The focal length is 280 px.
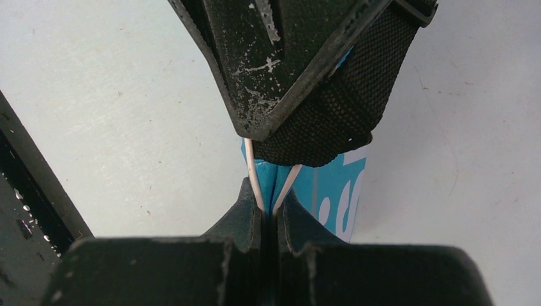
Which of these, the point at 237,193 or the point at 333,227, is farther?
the point at 237,193

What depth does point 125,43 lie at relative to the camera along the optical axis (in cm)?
25.8

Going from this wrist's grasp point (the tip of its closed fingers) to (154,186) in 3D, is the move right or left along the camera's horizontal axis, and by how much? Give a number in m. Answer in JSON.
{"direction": "left", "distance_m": 0.117}

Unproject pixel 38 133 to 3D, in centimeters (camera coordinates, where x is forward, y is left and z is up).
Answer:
(25.1, 21.7, 1.8)

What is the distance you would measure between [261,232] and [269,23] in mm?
56

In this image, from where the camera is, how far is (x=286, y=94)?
0.071 meters

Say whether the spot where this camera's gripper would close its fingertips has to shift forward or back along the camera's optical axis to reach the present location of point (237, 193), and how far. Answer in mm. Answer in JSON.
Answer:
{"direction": "forward", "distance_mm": 143}

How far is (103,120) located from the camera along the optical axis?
0.856ft

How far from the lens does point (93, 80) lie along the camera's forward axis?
25.6cm

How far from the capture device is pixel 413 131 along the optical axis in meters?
0.328

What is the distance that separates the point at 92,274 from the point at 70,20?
304mm

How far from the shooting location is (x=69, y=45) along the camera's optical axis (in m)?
0.250

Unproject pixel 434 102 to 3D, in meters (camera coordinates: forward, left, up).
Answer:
(0.330, -0.195, 0.061)

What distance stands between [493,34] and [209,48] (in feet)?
1.342

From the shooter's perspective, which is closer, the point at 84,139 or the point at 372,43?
the point at 372,43

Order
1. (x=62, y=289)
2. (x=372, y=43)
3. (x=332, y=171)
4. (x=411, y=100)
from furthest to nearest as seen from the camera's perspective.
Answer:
(x=411, y=100), (x=332, y=171), (x=372, y=43), (x=62, y=289)

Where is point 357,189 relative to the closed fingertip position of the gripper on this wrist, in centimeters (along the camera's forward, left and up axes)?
(12.0, -8.5, -1.8)

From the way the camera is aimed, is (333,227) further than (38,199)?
No

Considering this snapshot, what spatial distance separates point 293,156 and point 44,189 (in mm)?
284

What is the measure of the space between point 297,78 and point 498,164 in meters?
0.412

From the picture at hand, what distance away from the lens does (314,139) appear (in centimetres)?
8.9

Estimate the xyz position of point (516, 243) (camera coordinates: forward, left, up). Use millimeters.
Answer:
(375, -336, -125)

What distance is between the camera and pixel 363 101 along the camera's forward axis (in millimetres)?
83

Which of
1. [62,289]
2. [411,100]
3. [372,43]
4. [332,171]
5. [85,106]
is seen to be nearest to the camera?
[62,289]

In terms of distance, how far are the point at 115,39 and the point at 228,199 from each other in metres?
0.189

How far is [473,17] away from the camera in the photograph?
33.0 centimetres

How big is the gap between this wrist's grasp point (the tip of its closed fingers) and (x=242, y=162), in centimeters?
14.5
